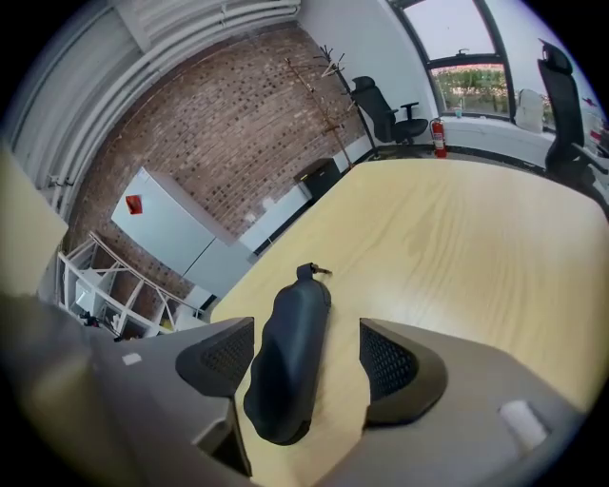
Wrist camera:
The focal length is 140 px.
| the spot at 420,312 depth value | 11 cm |
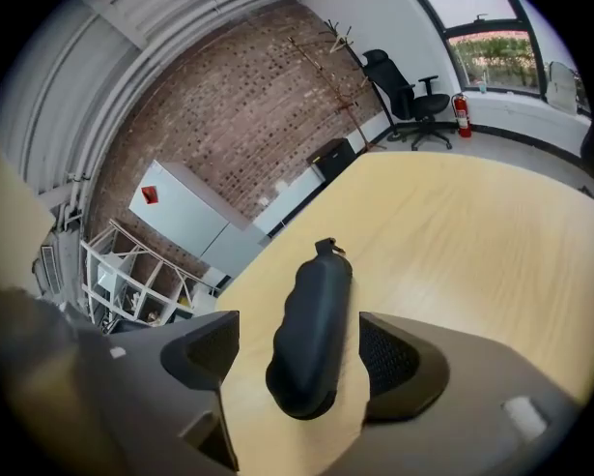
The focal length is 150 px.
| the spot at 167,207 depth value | 99 cm |
